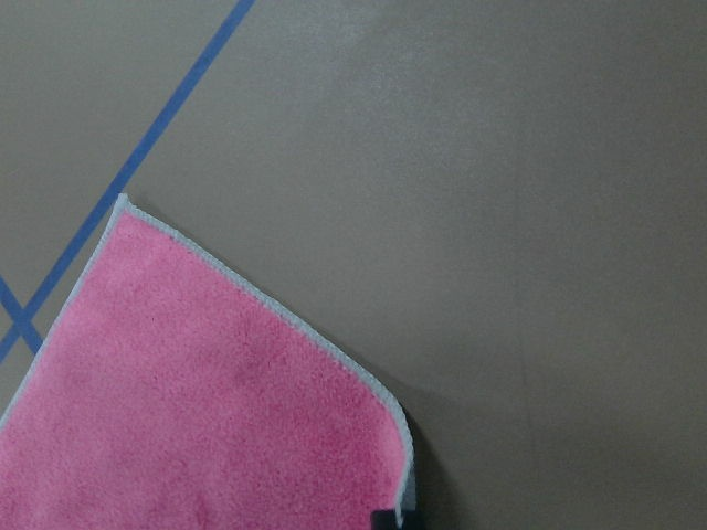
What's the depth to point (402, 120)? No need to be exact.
I'd say 9 inches.
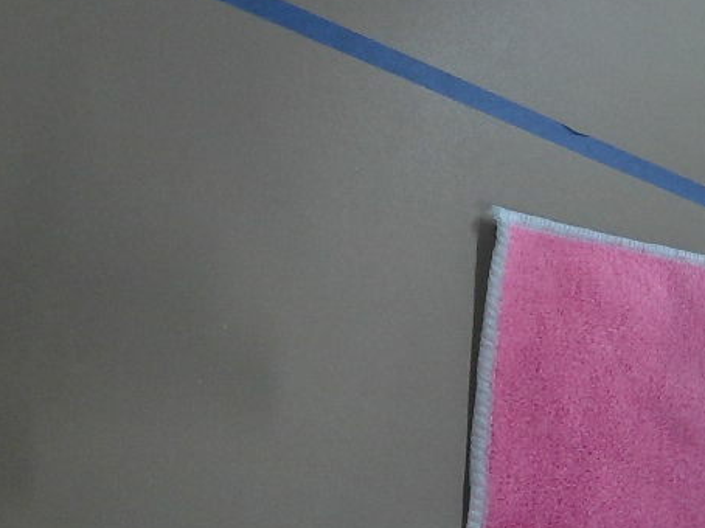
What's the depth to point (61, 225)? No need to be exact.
I'd say 9 inches.
